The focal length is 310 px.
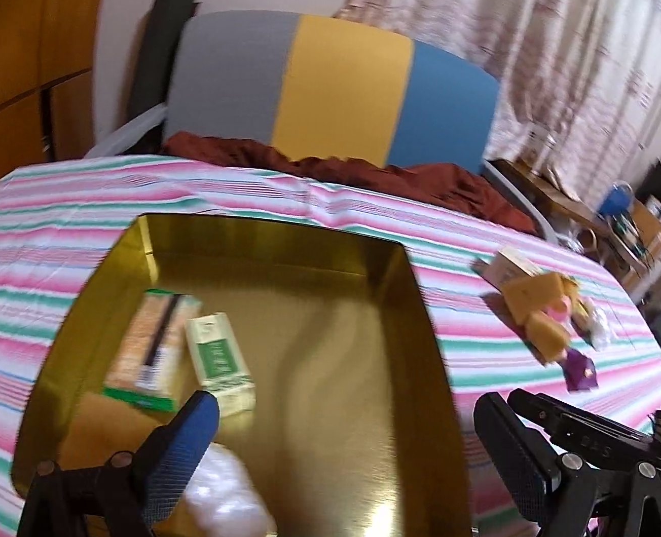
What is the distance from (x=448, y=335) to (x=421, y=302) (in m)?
0.084

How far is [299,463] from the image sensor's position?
0.179 meters

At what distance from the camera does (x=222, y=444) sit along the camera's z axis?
0.175 meters

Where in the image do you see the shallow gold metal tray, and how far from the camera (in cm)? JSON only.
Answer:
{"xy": [428, 332], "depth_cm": 22.7}

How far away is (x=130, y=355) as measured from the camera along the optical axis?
18.7cm

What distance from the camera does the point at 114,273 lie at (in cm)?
23.2

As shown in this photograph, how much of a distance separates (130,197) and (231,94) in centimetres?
63.2

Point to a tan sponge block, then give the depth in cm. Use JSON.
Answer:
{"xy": [94, 419], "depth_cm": 11.6}

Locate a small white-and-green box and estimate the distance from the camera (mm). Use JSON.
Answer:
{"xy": [218, 358], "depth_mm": 192}

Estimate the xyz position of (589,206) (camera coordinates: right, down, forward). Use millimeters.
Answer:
(1441, -402, 1280)

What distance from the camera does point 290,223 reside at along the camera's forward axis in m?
0.297

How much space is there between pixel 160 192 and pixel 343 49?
76.1 centimetres

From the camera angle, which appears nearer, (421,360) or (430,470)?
(430,470)

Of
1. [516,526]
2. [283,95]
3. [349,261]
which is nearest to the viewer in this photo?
[516,526]

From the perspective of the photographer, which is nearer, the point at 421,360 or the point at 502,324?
the point at 421,360

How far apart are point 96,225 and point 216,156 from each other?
27.8cm

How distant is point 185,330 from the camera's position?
0.724 ft

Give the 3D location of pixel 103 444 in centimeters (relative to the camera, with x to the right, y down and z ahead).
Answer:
(-12.0, 8.6, 10.9)

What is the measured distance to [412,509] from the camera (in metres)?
0.162

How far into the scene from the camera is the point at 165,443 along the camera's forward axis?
0.070 metres
